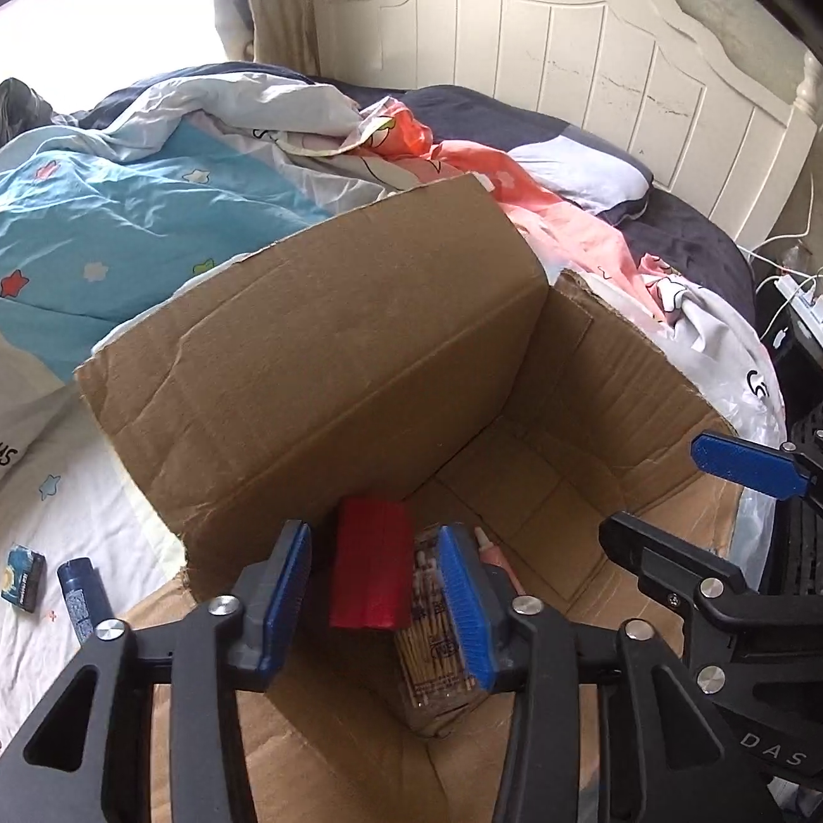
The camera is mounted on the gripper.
If this photo were printed on thin paper and viewed from the back against a light, which side would the dark blue tube be on, left or right?
Answer: right
After mirroring the image top-to-bottom, is the dark blue tube on the right or left side?
Answer: left
